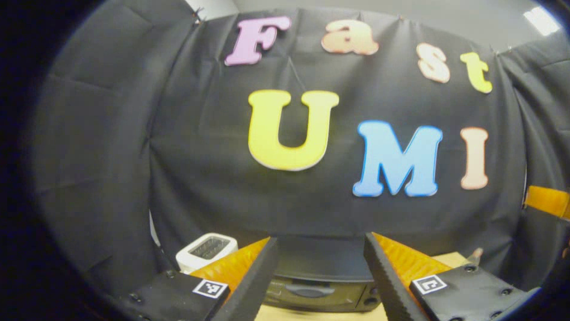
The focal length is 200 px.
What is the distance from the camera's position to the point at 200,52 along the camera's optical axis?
0.833 meters

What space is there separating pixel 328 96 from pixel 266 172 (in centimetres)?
41.7

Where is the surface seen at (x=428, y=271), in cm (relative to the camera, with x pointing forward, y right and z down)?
(6.4, 7.2, 7.0)

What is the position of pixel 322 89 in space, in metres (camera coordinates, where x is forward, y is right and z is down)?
(0.726, 0.148, -0.330)

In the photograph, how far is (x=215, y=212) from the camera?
77.1 centimetres

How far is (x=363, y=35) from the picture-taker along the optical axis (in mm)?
703

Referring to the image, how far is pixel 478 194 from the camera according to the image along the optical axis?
0.557 m

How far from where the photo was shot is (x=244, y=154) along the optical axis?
29.58 inches

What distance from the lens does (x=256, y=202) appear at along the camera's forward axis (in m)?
0.741

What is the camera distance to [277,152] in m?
0.726

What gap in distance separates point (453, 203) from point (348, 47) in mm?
961

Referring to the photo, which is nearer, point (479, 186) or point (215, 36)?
point (479, 186)

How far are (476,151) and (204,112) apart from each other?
129.7cm

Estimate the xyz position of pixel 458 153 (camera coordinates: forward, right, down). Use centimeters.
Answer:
(59.5, 76.0, -2.5)

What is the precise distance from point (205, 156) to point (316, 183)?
480 mm

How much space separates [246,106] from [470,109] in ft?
3.566

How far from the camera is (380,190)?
66.5 centimetres

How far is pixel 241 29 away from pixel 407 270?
1197 mm

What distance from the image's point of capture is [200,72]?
828mm

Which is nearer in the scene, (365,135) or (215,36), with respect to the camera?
(365,135)
